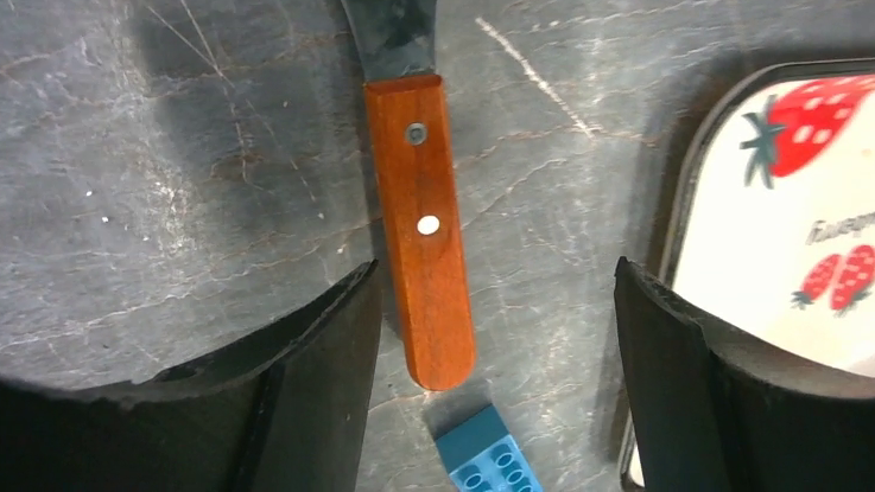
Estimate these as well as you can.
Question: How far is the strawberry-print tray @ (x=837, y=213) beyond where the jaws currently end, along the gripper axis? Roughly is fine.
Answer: 0.11 meters

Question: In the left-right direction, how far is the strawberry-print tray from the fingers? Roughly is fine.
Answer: Right 0.20 meters

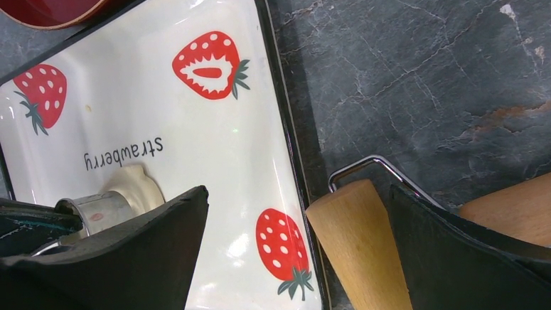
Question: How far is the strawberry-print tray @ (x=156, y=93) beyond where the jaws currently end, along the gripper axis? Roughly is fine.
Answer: 0.11 meters

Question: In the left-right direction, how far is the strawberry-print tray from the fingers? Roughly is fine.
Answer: Left 0.11 meters

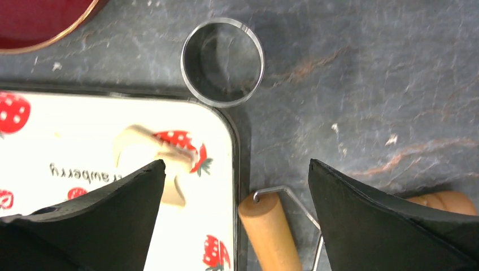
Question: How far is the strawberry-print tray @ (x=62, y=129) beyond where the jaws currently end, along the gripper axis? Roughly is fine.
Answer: 0.09 meters

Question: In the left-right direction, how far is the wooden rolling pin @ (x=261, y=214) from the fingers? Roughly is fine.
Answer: Right 0.02 meters

